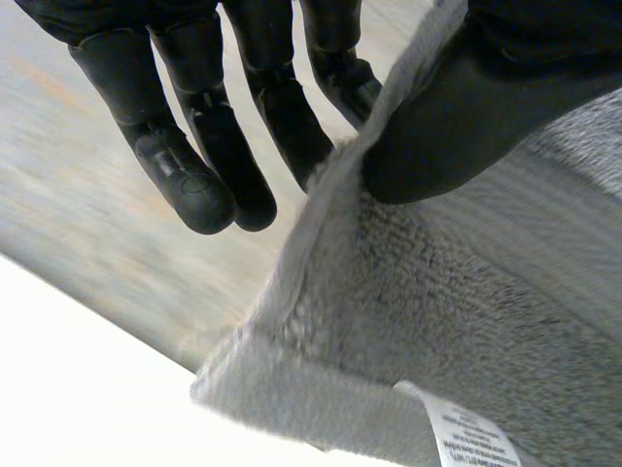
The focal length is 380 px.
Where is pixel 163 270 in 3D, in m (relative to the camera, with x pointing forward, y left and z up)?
(0.534, 0.208, -0.048)

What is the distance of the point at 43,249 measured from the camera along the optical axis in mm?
506

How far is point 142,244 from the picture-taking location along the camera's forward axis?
0.524 metres

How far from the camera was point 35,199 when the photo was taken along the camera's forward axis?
49.4 centimetres

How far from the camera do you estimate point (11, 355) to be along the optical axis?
47.9 centimetres

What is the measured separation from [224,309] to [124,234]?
17.2 cm

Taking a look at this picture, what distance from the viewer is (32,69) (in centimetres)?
46.7

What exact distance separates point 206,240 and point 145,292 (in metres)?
0.114

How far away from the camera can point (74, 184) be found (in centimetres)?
49.8

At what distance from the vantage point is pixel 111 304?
0.531 meters

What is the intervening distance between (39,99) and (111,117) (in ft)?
0.280

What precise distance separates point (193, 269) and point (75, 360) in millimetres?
186

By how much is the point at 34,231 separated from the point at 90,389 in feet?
0.724

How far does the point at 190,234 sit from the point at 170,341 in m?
0.162

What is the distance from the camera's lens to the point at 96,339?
498 millimetres

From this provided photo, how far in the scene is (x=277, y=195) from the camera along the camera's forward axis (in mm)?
535

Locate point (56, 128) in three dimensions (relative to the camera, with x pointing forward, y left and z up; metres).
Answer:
(0.483, 0.326, 0.138)

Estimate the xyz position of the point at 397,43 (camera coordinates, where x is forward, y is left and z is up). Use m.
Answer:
(0.515, -0.115, 0.263)
